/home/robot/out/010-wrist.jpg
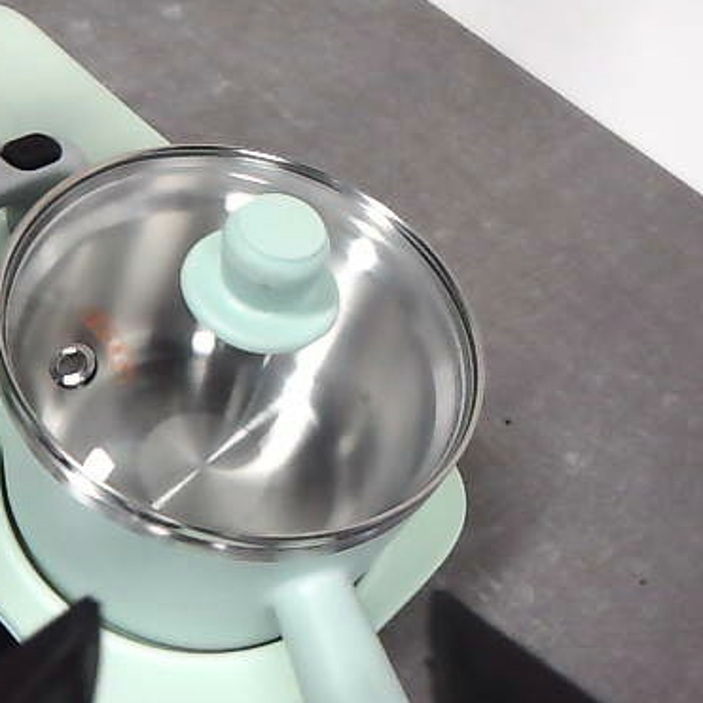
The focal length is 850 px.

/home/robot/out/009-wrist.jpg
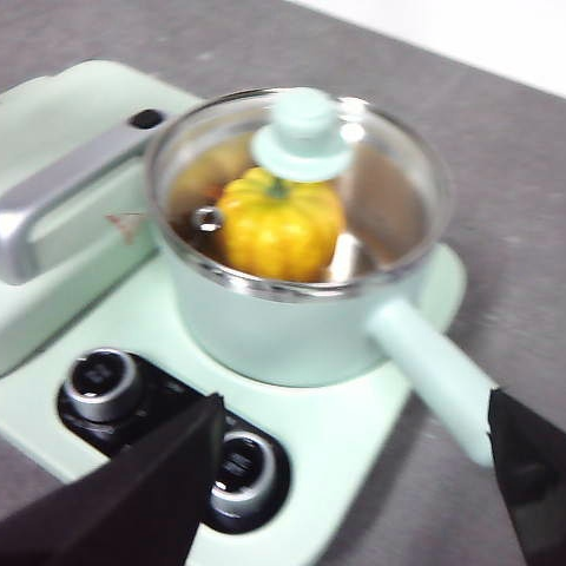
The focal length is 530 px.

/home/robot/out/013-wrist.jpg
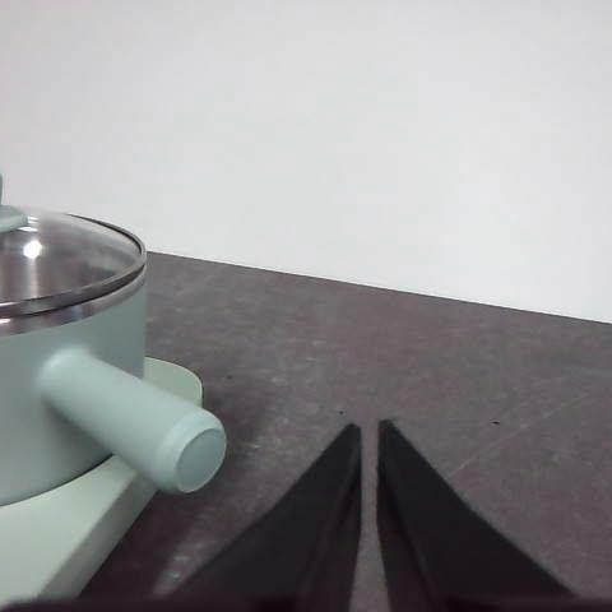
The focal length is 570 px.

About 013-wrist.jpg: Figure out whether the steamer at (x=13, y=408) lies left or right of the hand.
left

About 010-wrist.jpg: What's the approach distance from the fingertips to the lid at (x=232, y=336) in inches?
5.4

